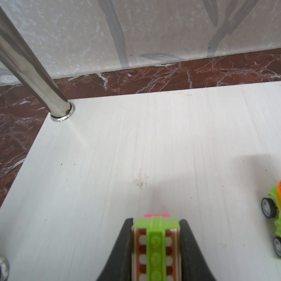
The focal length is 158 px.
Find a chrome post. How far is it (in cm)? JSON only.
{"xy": [34, 72], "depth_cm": 16.6}
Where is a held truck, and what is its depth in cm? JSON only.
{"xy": [156, 246], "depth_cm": 7.4}
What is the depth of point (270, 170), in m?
0.134
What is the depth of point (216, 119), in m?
0.169
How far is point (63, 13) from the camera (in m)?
0.301
